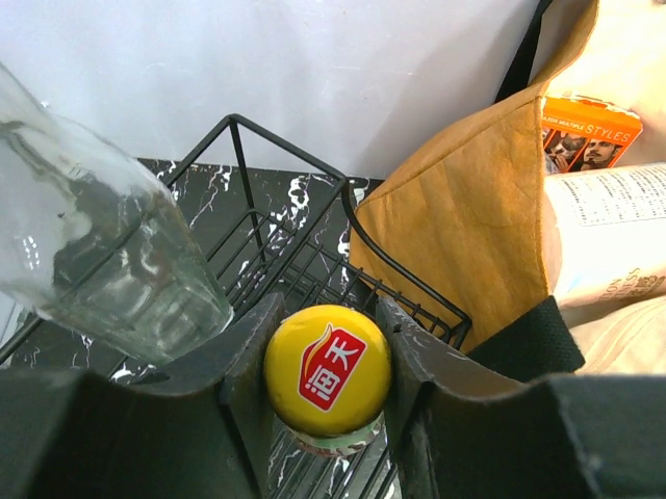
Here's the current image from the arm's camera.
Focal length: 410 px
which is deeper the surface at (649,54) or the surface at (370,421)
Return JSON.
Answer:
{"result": "surface at (649,54)"}
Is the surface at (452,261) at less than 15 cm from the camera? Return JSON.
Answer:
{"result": false}
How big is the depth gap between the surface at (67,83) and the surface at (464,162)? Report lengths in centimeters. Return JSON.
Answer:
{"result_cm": 13.7}
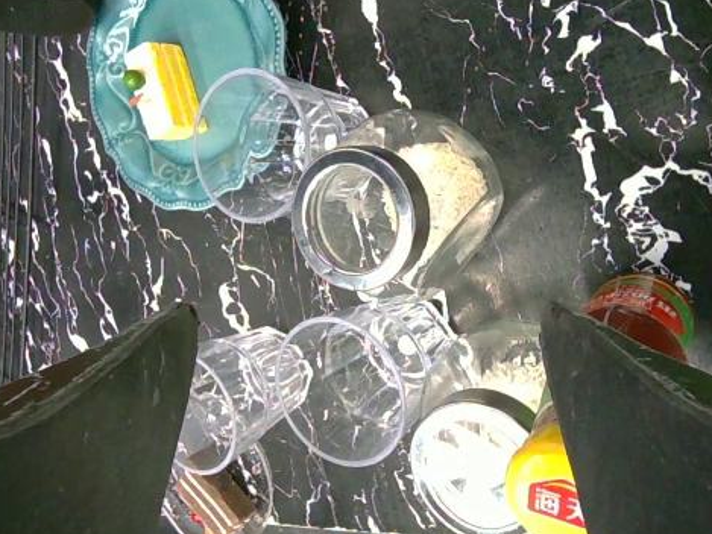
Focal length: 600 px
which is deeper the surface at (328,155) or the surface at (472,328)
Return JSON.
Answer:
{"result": "surface at (472,328)"}
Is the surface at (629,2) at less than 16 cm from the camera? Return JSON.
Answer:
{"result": false}
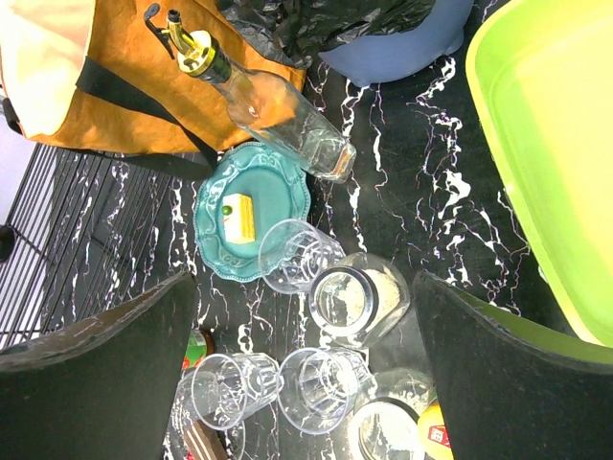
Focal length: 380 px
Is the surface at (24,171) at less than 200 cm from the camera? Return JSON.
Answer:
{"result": true}
